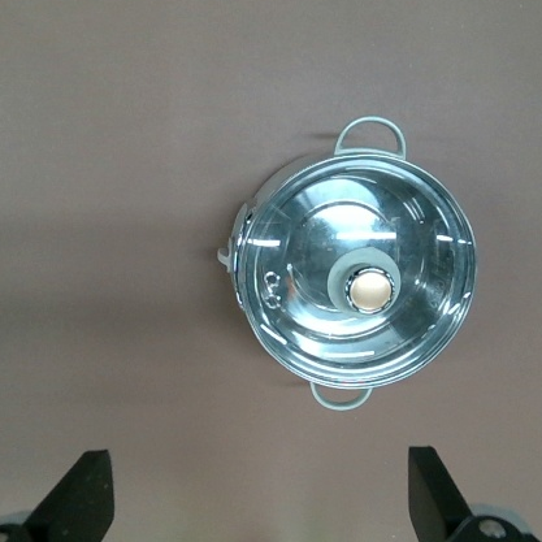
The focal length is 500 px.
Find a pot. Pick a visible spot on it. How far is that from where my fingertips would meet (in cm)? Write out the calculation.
Where the fingertips would meet: pixel (261, 456), depth ≈ 16.4 cm
Pot: pixel (347, 258), depth ≈ 46.9 cm
Ahead = object depth - fingertip depth = 46.9 - 16.4 = 30.5 cm
Right of the fingertips ≈ 6.0 cm
Down from the fingertips ≈ -7.4 cm
Total distance = √(ahead² + right² + down²) = √(30.5² + 6.0² + (-7.4)²) = 32.0 cm
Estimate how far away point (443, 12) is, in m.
0.576
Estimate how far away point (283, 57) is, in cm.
57.6
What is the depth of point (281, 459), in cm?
69.5
